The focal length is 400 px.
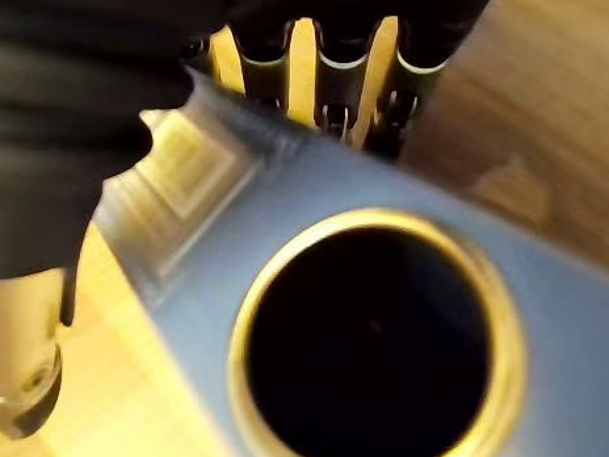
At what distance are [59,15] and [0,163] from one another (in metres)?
0.017

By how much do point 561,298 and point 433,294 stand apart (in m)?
0.026

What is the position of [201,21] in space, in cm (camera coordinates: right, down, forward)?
(-1.4, -2.8, 5.3)

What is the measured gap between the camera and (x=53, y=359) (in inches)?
3.53

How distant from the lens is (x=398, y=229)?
2.79 inches

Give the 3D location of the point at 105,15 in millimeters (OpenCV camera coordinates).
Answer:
(-22, -24, 42)

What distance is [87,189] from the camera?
0.048 meters

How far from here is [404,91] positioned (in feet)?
0.340

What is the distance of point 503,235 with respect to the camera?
80 millimetres

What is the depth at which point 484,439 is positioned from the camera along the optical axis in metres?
0.073

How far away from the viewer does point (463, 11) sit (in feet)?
0.242

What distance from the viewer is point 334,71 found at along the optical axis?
114 millimetres

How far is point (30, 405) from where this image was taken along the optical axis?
0.090 metres

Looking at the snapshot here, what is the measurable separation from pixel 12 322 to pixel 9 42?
0.156ft

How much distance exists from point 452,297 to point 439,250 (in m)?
0.011

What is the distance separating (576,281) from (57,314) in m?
0.107

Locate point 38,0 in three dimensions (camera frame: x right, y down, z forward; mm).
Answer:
(-26, -22, 36)
